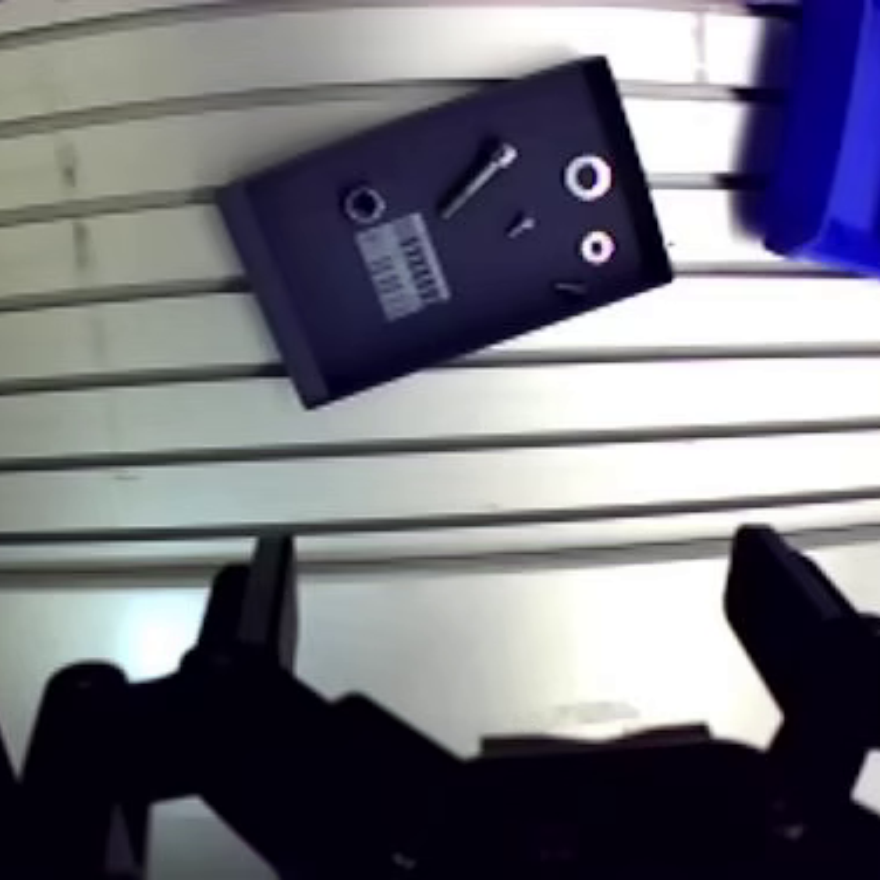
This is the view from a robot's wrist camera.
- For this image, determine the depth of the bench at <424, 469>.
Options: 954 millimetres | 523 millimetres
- 523 millimetres
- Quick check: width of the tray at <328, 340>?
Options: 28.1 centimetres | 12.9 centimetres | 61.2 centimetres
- 12.9 centimetres
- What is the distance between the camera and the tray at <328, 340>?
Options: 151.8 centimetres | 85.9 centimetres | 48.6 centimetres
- 48.6 centimetres
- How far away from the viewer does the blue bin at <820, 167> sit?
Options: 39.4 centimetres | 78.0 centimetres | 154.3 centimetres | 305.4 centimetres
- 39.4 centimetres
